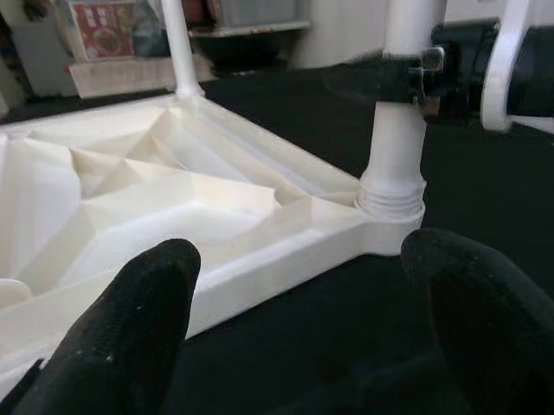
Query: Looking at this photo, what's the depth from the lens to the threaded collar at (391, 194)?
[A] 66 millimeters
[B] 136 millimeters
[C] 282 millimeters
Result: C
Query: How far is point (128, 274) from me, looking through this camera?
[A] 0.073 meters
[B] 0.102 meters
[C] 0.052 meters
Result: A
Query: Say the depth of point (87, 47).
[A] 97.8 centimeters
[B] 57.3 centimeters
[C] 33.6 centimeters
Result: A
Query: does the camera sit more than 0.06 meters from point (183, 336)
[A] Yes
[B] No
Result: A
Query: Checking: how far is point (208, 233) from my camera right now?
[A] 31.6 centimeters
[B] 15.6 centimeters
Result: A
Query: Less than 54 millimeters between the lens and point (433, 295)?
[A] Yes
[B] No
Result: B
